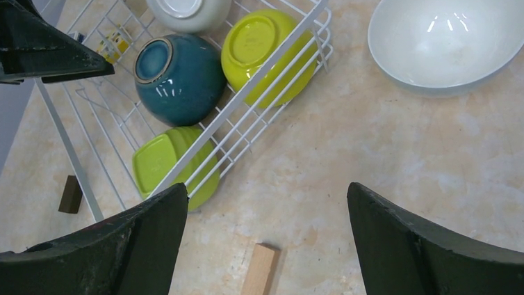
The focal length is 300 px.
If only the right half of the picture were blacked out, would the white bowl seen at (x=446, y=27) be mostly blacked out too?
yes
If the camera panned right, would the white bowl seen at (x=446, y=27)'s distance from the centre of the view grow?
no
